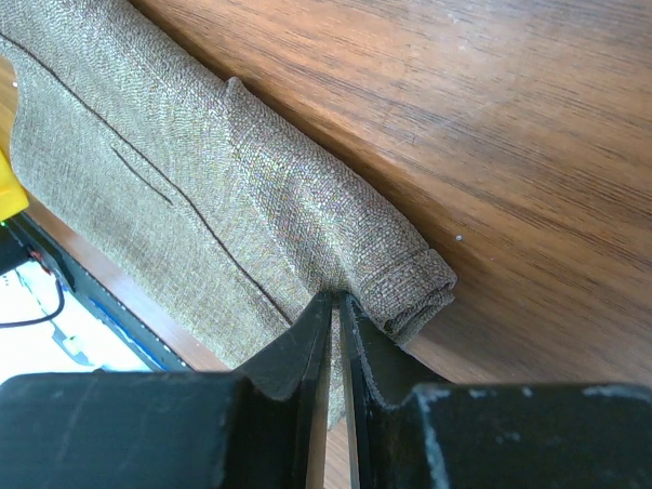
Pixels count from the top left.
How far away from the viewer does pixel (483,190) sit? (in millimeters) 95 millimeters
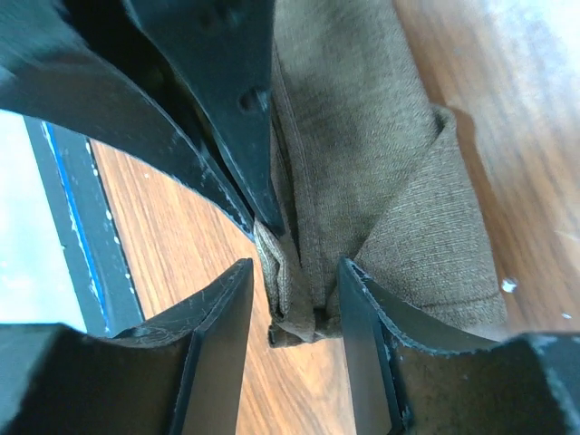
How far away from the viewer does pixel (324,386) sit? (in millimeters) 205 millimeters
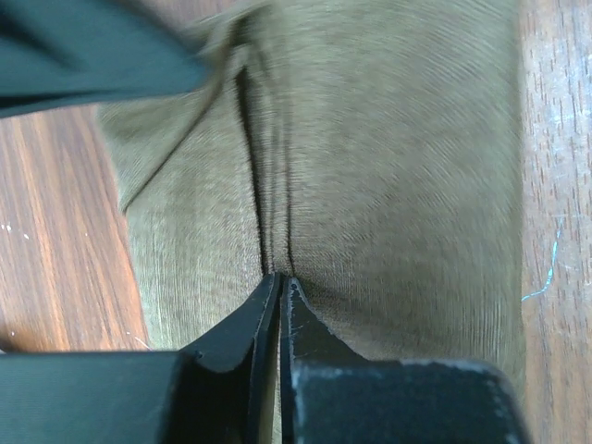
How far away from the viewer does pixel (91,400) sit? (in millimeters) 31 millimeters
